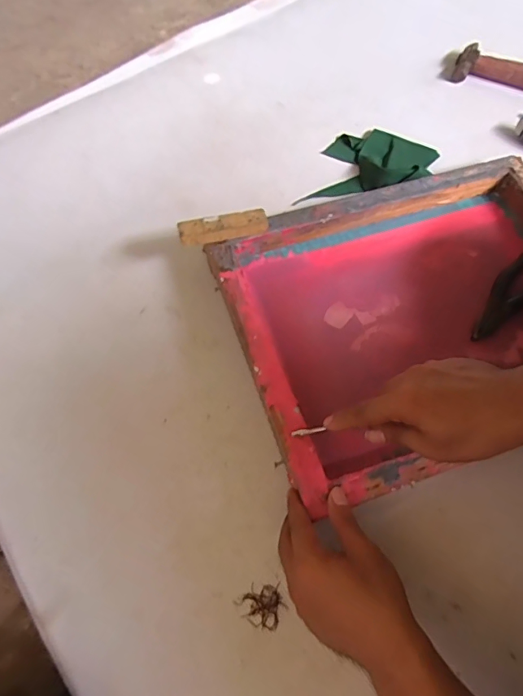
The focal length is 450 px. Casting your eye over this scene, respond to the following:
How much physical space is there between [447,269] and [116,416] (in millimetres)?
448

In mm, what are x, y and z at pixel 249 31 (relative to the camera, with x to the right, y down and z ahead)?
(-21, -547, 777)

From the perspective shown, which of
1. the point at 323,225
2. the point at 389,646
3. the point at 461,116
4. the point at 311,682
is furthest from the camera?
the point at 461,116

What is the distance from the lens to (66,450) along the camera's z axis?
1.584 ft

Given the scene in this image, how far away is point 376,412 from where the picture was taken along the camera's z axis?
0.384 meters

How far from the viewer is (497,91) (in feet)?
2.300

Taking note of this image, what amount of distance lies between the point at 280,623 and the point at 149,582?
0.131 m

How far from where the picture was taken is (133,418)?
0.503m

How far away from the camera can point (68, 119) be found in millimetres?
675

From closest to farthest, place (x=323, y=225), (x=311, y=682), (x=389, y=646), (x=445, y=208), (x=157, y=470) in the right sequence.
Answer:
(x=389, y=646), (x=311, y=682), (x=157, y=470), (x=323, y=225), (x=445, y=208)

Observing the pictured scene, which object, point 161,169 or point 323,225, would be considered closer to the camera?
point 323,225

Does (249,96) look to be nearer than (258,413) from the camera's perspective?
No

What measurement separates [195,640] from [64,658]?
12.0 centimetres

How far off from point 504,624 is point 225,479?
11.87 inches

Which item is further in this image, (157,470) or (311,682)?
(157,470)

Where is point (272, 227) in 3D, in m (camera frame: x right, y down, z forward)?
(0.014, -0.149, 0.552)

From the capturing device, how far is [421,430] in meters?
0.356

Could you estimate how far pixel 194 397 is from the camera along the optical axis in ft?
1.692

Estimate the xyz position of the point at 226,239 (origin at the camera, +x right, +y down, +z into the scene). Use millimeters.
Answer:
(-42, -130, 538)

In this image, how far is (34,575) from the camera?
0.435 metres

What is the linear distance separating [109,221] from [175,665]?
52.1 cm

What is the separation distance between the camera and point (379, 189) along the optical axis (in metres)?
0.583

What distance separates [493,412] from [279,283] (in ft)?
0.984
